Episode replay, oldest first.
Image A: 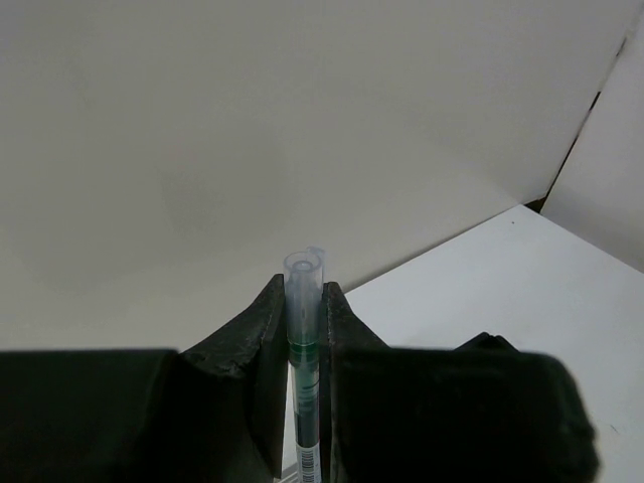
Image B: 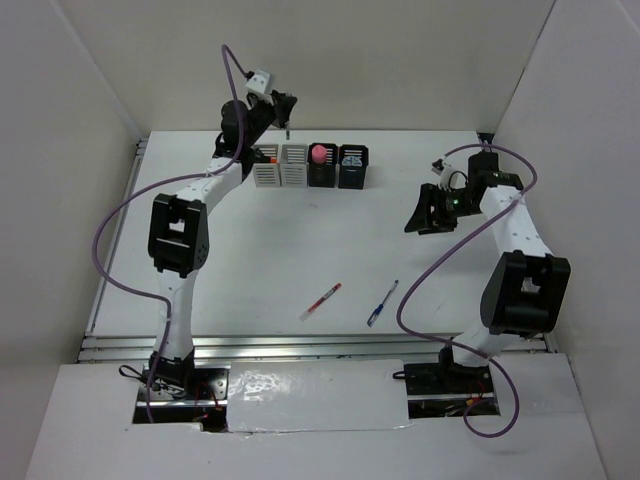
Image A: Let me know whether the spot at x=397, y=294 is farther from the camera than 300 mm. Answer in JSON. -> {"estimate": true}
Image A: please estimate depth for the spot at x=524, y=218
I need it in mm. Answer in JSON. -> {"estimate_mm": 682}
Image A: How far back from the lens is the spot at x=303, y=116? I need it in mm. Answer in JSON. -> {"estimate_mm": 314}
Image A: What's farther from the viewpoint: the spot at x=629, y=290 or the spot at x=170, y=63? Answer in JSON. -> {"estimate": "spot at x=629, y=290"}
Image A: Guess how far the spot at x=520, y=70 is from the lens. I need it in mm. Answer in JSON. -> {"estimate_mm": 456}
